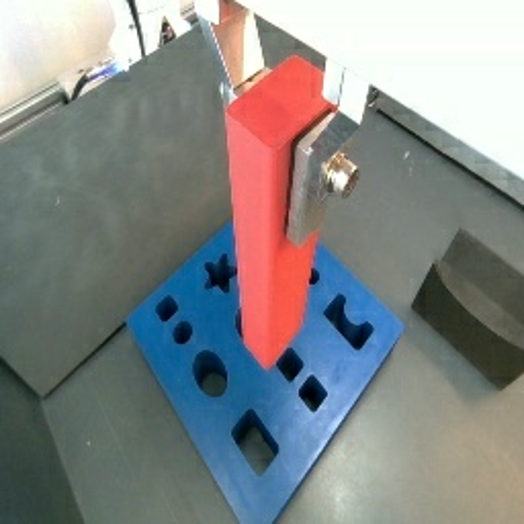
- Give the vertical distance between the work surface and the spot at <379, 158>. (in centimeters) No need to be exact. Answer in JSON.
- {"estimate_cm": 0}
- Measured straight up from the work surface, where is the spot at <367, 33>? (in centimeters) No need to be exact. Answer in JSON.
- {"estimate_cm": 34}
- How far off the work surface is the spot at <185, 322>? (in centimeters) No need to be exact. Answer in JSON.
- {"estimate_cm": 5}
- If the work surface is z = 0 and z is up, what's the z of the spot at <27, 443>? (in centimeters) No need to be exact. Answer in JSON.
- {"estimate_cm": 4}
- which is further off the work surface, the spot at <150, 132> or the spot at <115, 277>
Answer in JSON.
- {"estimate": "spot at <150, 132>"}
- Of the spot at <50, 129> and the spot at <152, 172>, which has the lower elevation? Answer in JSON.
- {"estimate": "spot at <152, 172>"}
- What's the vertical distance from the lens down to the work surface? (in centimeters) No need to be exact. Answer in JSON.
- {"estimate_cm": 38}
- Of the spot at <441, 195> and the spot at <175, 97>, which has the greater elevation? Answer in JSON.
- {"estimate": "spot at <175, 97>"}
